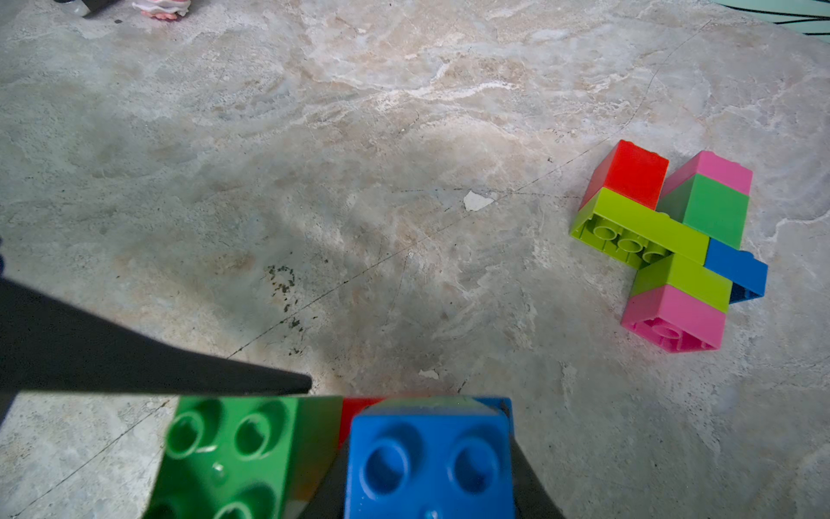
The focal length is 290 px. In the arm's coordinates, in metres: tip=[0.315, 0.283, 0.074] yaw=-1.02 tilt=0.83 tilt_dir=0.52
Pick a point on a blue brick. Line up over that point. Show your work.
Blue brick: at (428, 453)
Where the gripper would land: (424, 422)
Gap right in the picture ≈ -0.001 m
Gap up in the picture ≈ 0.001 m
Picture right, in the arm's axes = (cos(yaw), sin(yaw)) = (cos(-1.02), sin(-1.02)) = (0.523, -0.852)
Picture up, in the arm's axes = (-sin(yaw), cos(yaw)) = (0.852, 0.523)
Move = gap right × picture right + gap up × picture up = -0.001 × (0.523, -0.852) + 0.001 × (0.852, 0.523) = (0.000, 0.001) m
New position = tip + move = (0.315, 0.283) + (0.000, 0.001) = (0.315, 0.284) m
Distance to move = √(0.000² + 0.001²) = 0.001 m
Lined up to begin with (within 0.02 m)? 0.001 < 0.02, so yes
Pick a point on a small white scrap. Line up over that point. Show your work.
Small white scrap: at (477, 202)
Where the gripper would land: (424, 422)
Gap right in the picture ≈ 0.040 m
Gap up in the picture ≈ 0.124 m
Picture right, in the arm's axes = (cos(yaw), sin(yaw)) = (cos(-1.02), sin(-1.02)) = (0.523, -0.852)
Picture up, in the arm's axes = (-sin(yaw), cos(yaw)) = (0.852, 0.523)
Move = gap right × picture right + gap up × picture up = 0.040 × (0.523, -0.852) + 0.124 × (0.852, 0.523) = (0.127, 0.031) m
New position = tip + move = (0.315, 0.283) + (0.127, 0.031) = (0.442, 0.314) m
Distance to move = √(0.127² + 0.031²) = 0.131 m
Lined up to begin with (within 0.02 m)? 0.131 ≥ 0.02, so no
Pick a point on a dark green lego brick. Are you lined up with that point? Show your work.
Dark green lego brick: at (704, 204)
Where the gripper would land: (424, 422)
Gap right in the picture ≈ 0.177 m
Gap up in the picture ≈ 0.108 m
Picture right, in the arm's axes = (cos(yaw), sin(yaw)) = (cos(-1.02), sin(-1.02)) = (0.523, -0.852)
Picture up, in the arm's axes = (-sin(yaw), cos(yaw)) = (0.852, 0.523)
Move = gap right × picture right + gap up × picture up = 0.177 × (0.523, -0.852) + 0.108 × (0.852, 0.523) = (0.185, -0.094) m
New position = tip + move = (0.315, 0.283) + (0.185, -0.094) = (0.500, 0.189) m
Distance to move = √(0.185² + (-0.094)²) = 0.208 m
Lined up (within 0.02 m)? 0.208 ≥ 0.02, so no
